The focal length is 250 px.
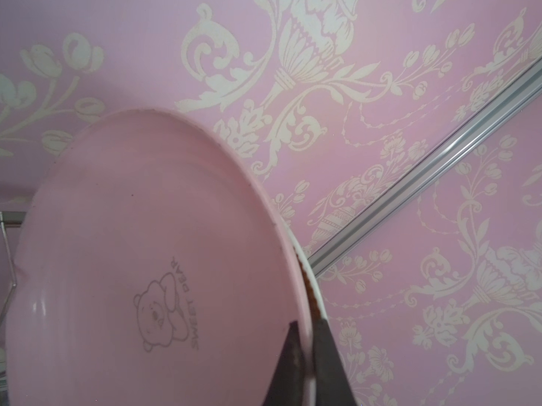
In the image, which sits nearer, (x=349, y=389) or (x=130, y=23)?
(x=349, y=389)

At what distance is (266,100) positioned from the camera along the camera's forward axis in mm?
256

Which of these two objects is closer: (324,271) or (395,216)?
(395,216)

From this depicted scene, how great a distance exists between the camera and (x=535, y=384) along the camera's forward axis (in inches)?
11.46

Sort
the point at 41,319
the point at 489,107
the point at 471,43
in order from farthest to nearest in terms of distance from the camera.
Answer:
the point at 489,107, the point at 471,43, the point at 41,319

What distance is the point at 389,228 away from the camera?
46.9 centimetres

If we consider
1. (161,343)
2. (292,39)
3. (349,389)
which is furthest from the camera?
(292,39)

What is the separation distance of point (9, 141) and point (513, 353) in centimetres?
59.3

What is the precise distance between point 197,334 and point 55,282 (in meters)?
0.109

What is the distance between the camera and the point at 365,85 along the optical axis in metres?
0.279

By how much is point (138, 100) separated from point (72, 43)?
48 millimetres

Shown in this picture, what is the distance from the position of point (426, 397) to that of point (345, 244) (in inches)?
10.08

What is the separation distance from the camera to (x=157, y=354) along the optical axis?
15.1 centimetres

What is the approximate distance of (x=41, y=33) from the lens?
0.590 feet

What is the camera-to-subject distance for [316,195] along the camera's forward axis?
0.398m

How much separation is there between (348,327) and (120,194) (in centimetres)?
46.2

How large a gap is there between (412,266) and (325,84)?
343 mm

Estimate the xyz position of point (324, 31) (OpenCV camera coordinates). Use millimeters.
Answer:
(51, -152, 225)

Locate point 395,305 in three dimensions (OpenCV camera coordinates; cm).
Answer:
(22.5, 17.3, 43.1)

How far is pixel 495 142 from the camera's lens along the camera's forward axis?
1.240ft

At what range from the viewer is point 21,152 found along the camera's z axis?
228mm

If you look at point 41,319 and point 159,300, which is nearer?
point 159,300

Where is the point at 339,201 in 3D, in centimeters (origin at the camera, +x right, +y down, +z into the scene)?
(12.4, -0.2, 43.1)
